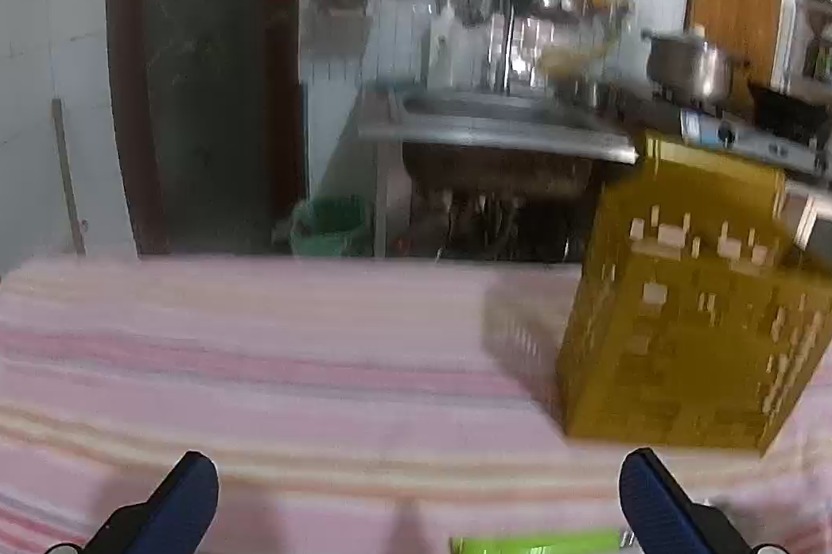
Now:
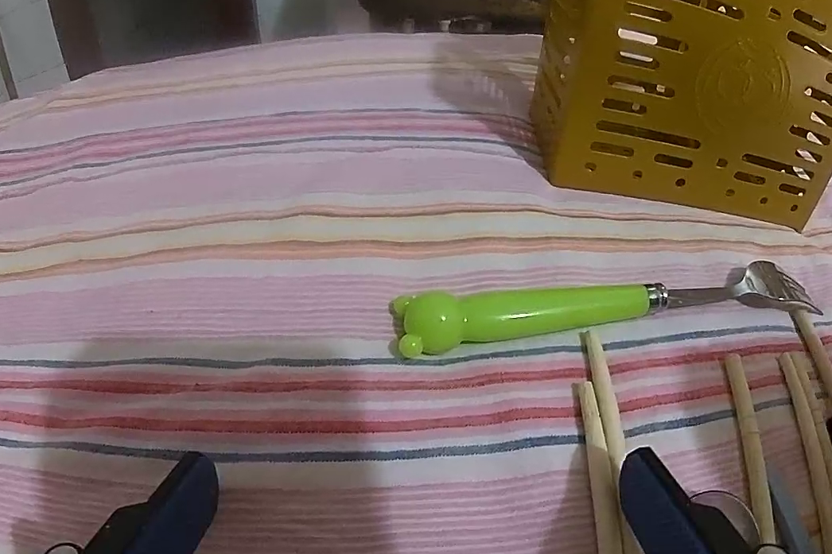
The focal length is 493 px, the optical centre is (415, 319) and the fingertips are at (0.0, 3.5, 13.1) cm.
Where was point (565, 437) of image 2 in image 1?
out of view
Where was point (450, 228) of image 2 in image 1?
[490, 483]
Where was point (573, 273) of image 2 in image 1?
[574, 518]
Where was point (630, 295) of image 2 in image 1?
[611, 537]
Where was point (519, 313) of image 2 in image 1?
[535, 552]
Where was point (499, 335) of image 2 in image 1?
out of view
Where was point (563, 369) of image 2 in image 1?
out of view
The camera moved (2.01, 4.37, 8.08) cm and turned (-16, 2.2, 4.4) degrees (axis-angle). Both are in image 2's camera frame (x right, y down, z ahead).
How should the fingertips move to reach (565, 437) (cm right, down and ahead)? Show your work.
Match in image 1: out of view, so can't triangulate
Depth ≈ 12.6 cm
Right of the camera ≈ 4.1 cm
Down from the camera ≈ 3.2 cm
Offset = (right, down, depth) - fingertips = (4.1, 3.2, 12.6) - (0.0, 3.5, 13.1) = (4.1, -0.3, -0.5) cm
Would closing now pinch that exact spot? maybe
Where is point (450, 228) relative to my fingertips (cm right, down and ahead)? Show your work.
Match in image 1: (490, 483)
Lens distortion: too large to triangulate
Depth ≈ 17.4 cm
Right of the camera = (x - centre x) × depth / focal length = (450 - 415) × 17.4 / 493 = 1.2 cm
Down from the camera = (y - centre y) × depth / focal length = (228 - 319) × 17.4 / 493 = -3.2 cm
Offset = (right, down, depth) - fingertips = (1.2, -3.2, 17.4) - (0.0, 3.5, 13.1) = (1.2, -6.7, 4.3) cm
Would closing now pinch that exact spot? no
